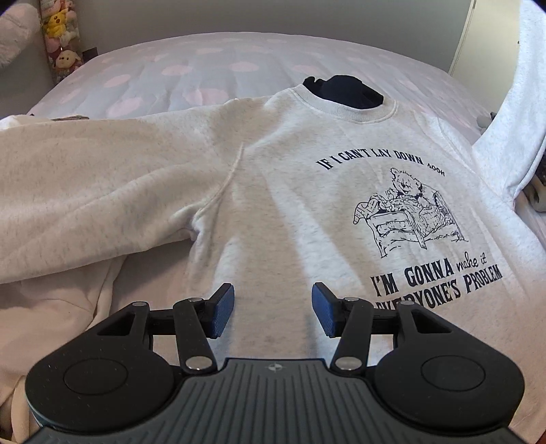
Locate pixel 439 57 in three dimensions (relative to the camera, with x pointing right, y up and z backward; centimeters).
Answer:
(147.4, 151.2, -151.5)

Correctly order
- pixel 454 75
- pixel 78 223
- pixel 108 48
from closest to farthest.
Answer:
1. pixel 78 223
2. pixel 108 48
3. pixel 454 75

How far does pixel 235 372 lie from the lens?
0.057 meters

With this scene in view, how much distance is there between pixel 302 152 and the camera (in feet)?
0.948

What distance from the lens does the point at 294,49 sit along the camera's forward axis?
0.621 metres

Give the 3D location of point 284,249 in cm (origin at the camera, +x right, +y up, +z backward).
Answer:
(0.8, -1.8, -21.2)

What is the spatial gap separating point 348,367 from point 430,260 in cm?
21.9

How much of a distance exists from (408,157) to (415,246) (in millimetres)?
154

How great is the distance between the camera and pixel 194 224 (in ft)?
0.620

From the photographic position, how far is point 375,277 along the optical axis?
0.685 feet

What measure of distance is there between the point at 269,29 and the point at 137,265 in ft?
5.837

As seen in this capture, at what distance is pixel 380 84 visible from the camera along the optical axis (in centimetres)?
52.1

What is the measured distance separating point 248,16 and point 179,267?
175.5 centimetres

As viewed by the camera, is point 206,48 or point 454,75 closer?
point 206,48

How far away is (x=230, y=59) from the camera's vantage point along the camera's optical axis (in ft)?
1.655

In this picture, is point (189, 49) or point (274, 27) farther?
point (274, 27)

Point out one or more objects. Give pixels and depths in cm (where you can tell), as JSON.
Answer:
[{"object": "dark garment", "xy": [345, 92], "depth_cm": 34.5}, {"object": "light grey sweatshirt", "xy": [290, 191], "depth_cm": 25.1}, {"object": "cream garment", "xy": [51, 307]}, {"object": "bed", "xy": [205, 68], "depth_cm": 45.8}]

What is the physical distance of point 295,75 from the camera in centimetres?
46.5
